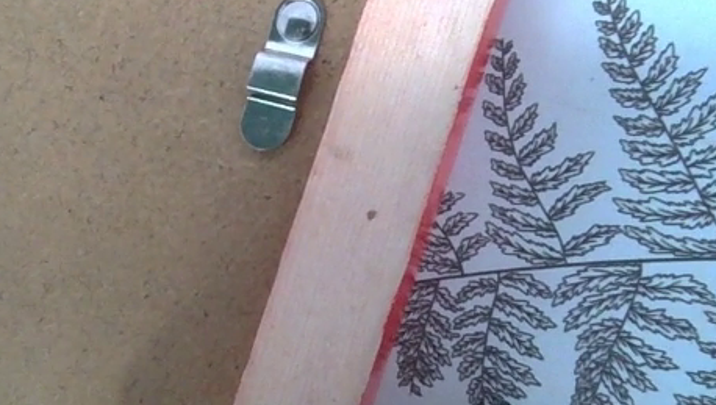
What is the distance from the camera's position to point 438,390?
0.102 metres

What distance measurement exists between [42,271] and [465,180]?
67 millimetres

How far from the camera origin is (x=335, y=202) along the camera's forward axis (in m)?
0.087

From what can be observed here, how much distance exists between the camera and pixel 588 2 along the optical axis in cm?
10.5

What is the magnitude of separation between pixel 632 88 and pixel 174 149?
0.068m

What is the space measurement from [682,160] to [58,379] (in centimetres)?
9.8

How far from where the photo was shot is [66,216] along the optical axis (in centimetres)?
10.1

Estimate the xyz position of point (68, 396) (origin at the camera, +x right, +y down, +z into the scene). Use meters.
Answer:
(-0.045, 0.030, 0.098)

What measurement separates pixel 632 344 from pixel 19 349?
92 mm

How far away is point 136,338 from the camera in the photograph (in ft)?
0.319

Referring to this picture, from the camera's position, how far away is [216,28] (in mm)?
100

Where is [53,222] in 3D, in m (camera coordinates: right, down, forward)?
(-0.048, 0.003, 0.101)

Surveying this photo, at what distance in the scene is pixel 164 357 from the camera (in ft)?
0.316

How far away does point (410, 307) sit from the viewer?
0.104 meters

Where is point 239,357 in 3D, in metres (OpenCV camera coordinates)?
(-0.017, 0.022, 0.095)

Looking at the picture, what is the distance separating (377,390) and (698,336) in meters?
0.045

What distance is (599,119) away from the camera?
0.103 m
